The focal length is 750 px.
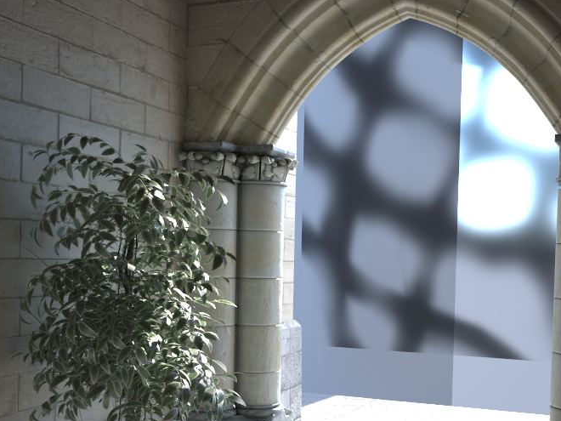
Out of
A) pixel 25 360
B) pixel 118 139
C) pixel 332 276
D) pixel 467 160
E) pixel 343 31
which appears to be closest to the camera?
pixel 25 360

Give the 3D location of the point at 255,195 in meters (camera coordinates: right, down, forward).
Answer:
(-0.12, -0.07, 3.67)

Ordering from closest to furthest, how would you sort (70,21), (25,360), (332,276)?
1. (25,360)
2. (70,21)
3. (332,276)

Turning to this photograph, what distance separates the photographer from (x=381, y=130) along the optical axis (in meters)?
5.23

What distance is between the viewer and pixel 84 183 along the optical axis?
3027 mm

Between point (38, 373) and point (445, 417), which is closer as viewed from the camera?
point (38, 373)

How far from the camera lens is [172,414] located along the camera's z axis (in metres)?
2.42

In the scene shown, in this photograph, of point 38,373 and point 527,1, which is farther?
point 527,1

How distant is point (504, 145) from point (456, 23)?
170 centimetres

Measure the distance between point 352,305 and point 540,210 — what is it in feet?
4.68

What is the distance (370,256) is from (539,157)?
4.98 meters

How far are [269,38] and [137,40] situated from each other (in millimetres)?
585

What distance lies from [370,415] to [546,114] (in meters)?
3.13

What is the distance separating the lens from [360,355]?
31.5 ft

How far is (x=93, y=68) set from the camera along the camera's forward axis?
310 centimetres

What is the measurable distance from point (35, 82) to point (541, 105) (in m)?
2.02

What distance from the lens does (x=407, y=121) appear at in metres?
5.16

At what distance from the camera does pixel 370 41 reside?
17.4 feet

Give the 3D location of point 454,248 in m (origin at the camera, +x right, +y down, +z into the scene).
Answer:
(1.16, 0.25, 4.96)

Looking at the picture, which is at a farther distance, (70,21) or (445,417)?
(445,417)

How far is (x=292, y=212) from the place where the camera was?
4823 millimetres

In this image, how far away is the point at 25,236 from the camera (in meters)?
2.73

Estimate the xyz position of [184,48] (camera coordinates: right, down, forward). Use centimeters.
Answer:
(-45, -76, 370)
